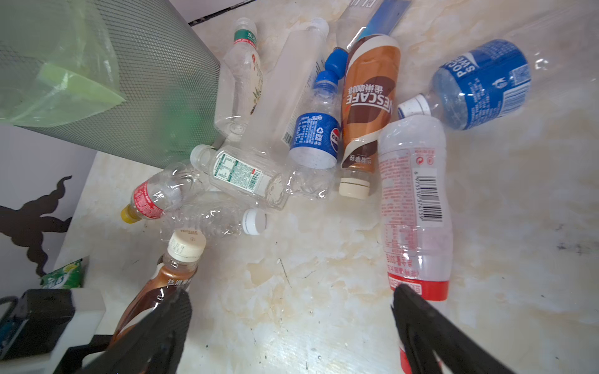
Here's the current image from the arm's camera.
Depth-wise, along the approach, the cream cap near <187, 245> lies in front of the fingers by 0.099 meters.
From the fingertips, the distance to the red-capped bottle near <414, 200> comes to 0.136 meters.
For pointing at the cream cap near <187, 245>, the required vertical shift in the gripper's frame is down.
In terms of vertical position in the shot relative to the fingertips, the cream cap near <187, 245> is further up.
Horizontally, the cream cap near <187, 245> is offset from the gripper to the left.
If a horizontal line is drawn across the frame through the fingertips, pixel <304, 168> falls above it.
